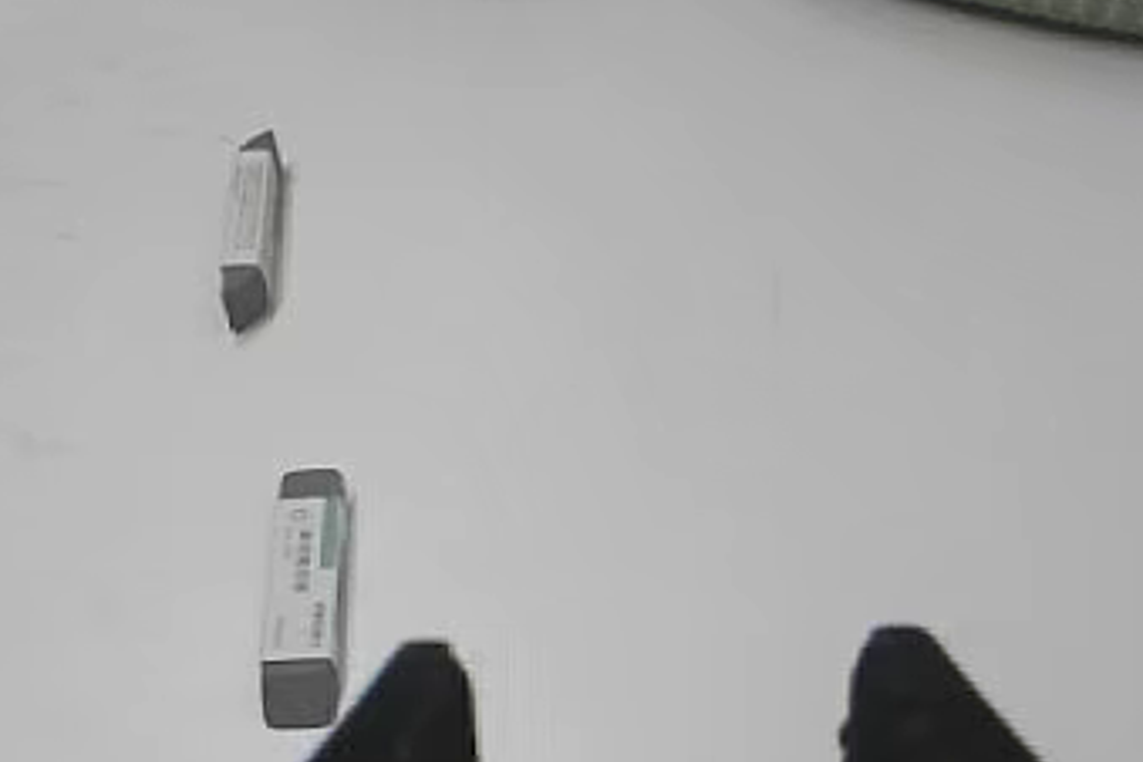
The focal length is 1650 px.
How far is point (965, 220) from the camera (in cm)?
44.8
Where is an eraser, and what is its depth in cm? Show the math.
Location: (301, 598)
Opposite edges: (299, 731), (314, 468)
Apparent size = √((314 - 299)² + (731 - 468)²) = 263 px
Physical size ≈ 6.2 cm
Depth = focal length · physical size / apparent size = 1650 · 6.2 / 263 = 38.9 cm
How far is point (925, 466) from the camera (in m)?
0.397
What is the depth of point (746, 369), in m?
0.415
